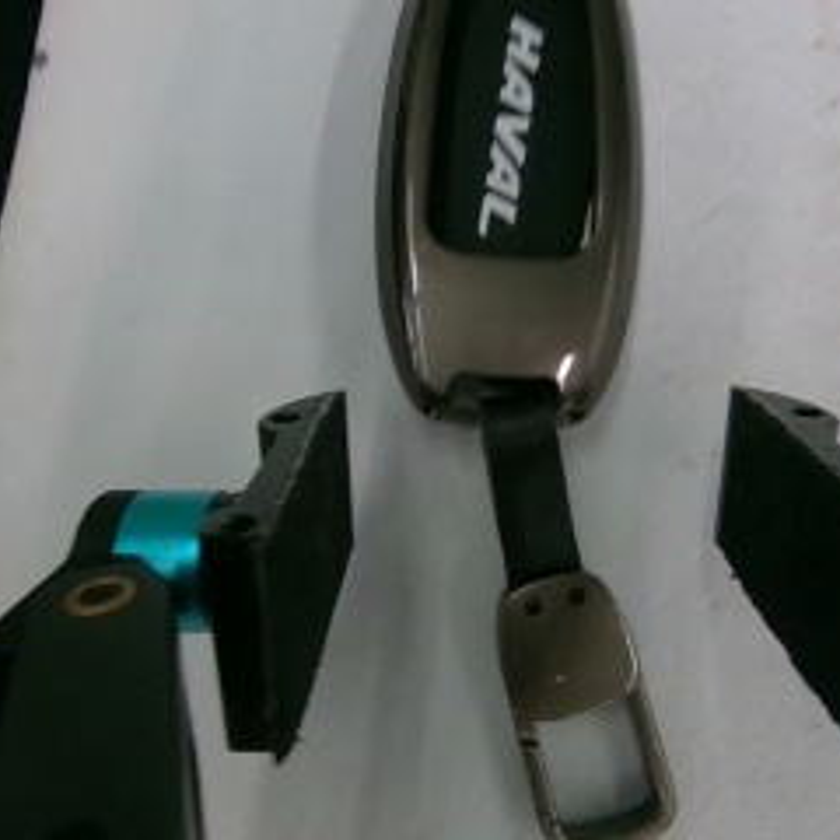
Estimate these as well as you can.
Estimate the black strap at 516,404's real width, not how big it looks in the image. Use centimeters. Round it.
1 cm
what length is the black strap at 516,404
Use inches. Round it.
1 in
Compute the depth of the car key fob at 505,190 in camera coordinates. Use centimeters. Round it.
12 cm
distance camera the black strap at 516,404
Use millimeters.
115 mm
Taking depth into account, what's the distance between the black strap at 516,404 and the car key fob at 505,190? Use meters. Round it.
0.03 m
